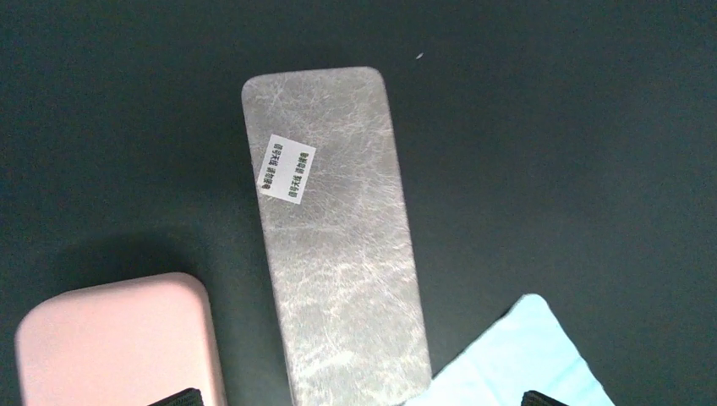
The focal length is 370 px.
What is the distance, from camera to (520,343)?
0.226m

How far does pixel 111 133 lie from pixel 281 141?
0.289 ft

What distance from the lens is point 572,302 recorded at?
23.6 centimetres

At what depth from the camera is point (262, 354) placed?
0.191 meters

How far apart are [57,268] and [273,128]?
122 millimetres

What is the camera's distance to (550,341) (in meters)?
0.231

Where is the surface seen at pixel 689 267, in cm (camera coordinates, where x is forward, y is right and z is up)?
(25.9, 23.3, -4.4)

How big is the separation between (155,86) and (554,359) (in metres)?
0.278

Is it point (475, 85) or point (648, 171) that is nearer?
point (475, 85)

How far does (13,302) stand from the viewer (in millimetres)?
166

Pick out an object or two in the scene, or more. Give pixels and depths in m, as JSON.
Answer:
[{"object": "pink case", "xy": [118, 339], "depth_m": 0.148}, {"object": "cloth", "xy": [524, 356], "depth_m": 0.226}, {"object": "grey case", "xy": [334, 229], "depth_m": 0.165}]

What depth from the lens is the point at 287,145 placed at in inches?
6.31

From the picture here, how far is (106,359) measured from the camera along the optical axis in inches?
5.79

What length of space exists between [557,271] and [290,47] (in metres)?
0.210

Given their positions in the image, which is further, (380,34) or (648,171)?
(648,171)

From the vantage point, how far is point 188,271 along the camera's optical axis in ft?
0.602

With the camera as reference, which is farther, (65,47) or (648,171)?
(648,171)

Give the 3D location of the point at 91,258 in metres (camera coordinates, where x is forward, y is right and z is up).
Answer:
(0.173, -0.129, -0.025)
